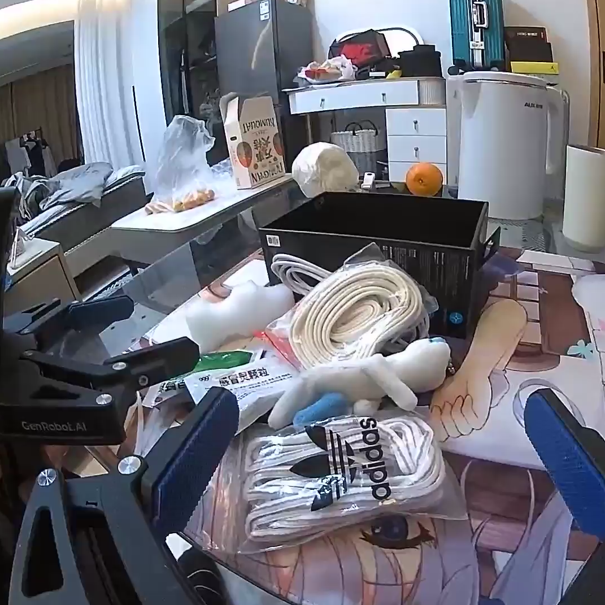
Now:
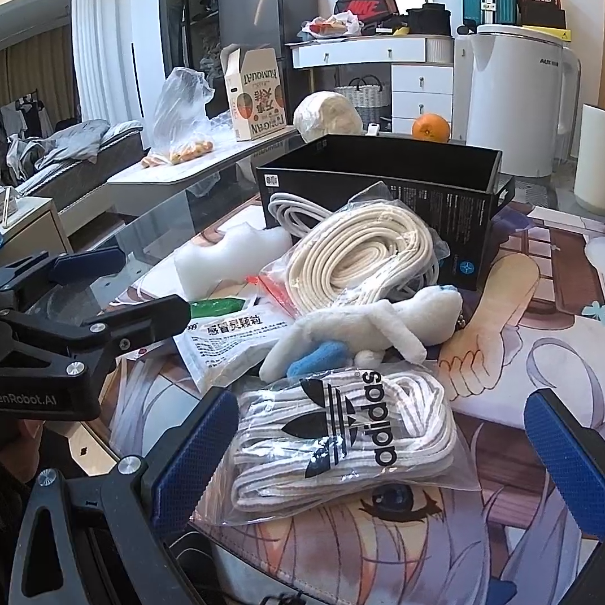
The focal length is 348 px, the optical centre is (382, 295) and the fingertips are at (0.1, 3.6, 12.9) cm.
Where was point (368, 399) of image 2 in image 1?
[365, 443]
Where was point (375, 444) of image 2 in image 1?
[372, 481]
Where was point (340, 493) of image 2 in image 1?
[342, 524]
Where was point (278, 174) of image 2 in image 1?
[279, 235]
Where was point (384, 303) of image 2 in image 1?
[379, 357]
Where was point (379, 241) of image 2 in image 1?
[373, 299]
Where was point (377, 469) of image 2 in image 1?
[374, 502]
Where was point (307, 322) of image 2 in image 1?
[310, 376]
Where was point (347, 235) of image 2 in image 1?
[344, 295]
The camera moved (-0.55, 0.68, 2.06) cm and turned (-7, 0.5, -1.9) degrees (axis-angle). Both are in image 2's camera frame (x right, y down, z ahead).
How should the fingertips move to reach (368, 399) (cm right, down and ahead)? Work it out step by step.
Same point in image 1: (365, 443)
Lens distortion: small
With the camera's turn undone = (365, 443) rotated by (7, -0.5, 1.9) degrees = (359, 394)
Shift in x = 359 − 368 = -9 px, too small to triangulate
Depth by eye ≈ 14.4 cm
Right of the camera = (x − centre x) × depth ÷ focal length = (368 − 382) × 14.4 ÷ 348 = -0.6 cm
Down from the camera = (y − centre y) × depth ÷ focal length = (399 − 295) × 14.4 ÷ 348 = 4.3 cm
Offset = (right, down, depth) − fingertips = (-0.6, 4.3, 14.4) − (0.1, 3.6, 12.9) = (-0.7, 0.7, 1.5) cm
Between the fingers? maybe
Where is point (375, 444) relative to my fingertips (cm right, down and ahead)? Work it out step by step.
Same point in image 1: (372, 481)
Lens distortion: too large to triangulate
Depth by eye ≈ 12.8 cm
Right of the camera ≈ -0.2 cm
Down from the camera ≈ 5.8 cm
Offset = (right, down, depth) − fingertips = (-0.2, 5.8, 12.8) − (0.1, 3.6, 12.9) = (-0.3, 2.2, -0.1) cm
Between the fingers? no
